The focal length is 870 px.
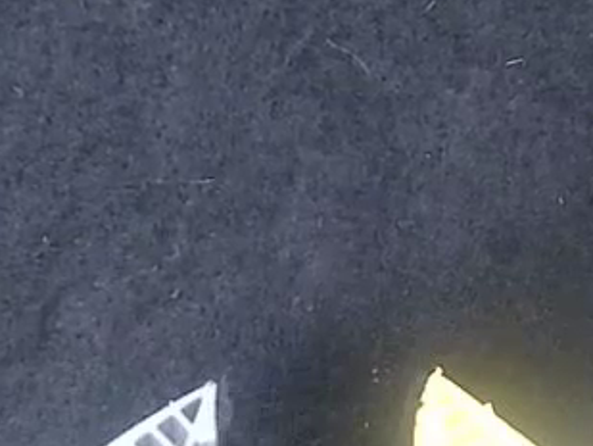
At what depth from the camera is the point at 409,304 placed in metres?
0.152

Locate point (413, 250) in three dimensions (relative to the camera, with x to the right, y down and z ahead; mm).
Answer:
(21, 5, 153)

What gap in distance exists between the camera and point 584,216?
156 millimetres

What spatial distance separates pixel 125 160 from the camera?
153mm

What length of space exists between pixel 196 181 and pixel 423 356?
50 millimetres

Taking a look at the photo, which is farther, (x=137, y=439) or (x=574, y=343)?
(x=574, y=343)

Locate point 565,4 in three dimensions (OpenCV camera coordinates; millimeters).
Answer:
(49, -40, 162)

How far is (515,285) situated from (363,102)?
0.138 ft

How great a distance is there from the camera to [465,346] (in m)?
0.152

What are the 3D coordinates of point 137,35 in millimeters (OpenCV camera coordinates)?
(-28, -33, 156)

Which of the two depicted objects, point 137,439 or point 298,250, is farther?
point 298,250

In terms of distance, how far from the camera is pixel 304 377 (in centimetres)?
14.9

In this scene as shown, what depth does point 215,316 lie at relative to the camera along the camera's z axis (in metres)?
0.149

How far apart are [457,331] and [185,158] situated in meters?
0.056

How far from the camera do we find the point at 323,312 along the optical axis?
15.1 cm

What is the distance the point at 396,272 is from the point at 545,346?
0.030m

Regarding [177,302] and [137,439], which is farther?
[177,302]

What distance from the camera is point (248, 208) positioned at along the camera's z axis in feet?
0.500

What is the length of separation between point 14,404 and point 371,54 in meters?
0.086

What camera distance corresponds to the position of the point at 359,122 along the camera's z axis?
156 millimetres
